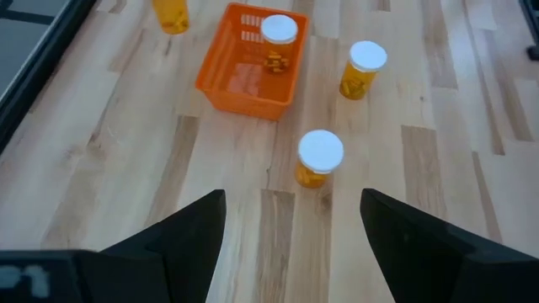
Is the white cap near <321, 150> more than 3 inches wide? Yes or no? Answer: No
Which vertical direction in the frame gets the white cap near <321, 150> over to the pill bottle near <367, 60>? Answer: Up
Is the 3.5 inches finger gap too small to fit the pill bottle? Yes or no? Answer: No
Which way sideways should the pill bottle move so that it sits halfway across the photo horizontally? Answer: Left
